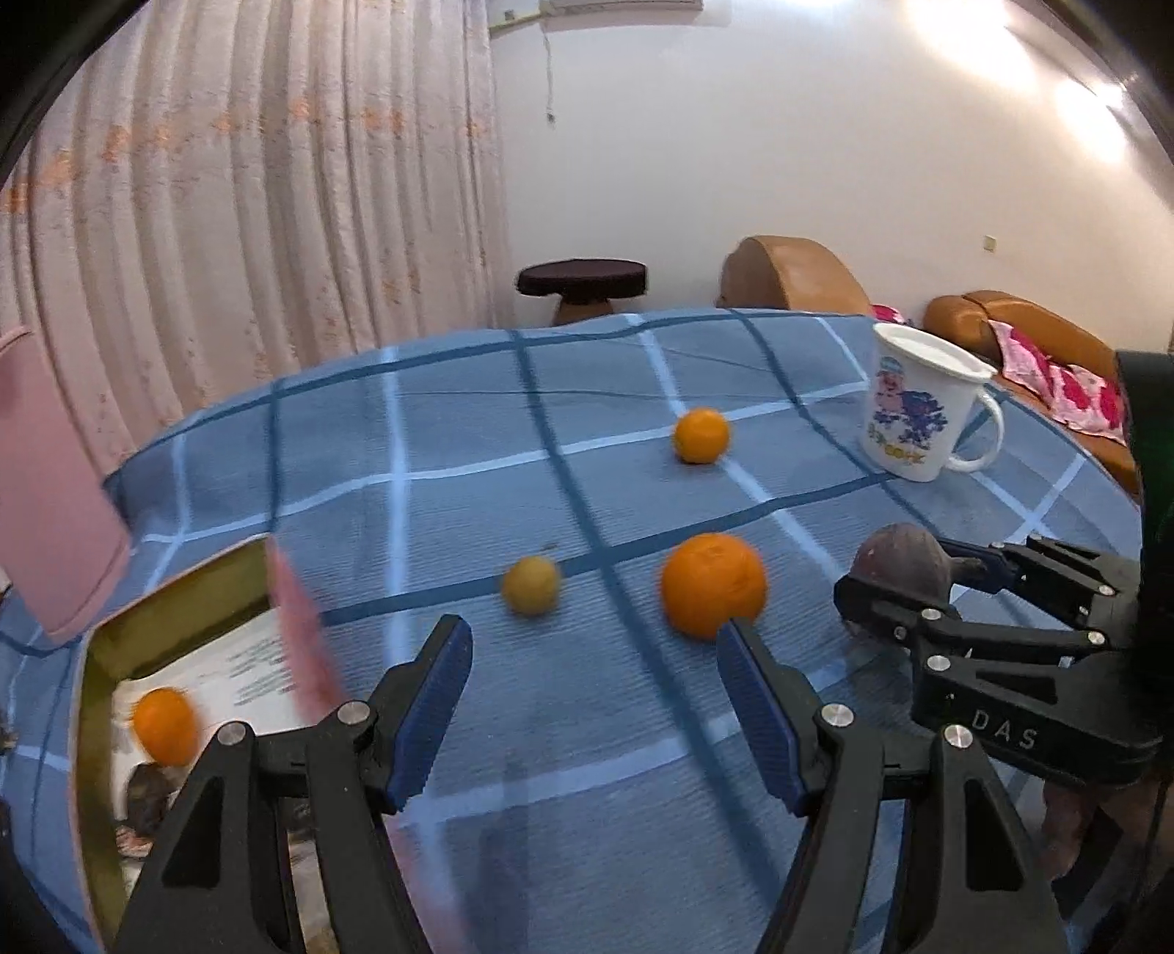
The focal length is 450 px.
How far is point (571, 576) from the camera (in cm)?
22.0
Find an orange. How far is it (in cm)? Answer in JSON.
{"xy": [715, 577], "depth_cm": 17.4}
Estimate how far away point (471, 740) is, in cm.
15.3
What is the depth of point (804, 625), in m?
0.19
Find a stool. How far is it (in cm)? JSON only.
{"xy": [588, 282], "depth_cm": 181.9}
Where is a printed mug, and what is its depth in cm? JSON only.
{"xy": [927, 385], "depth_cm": 23.0}
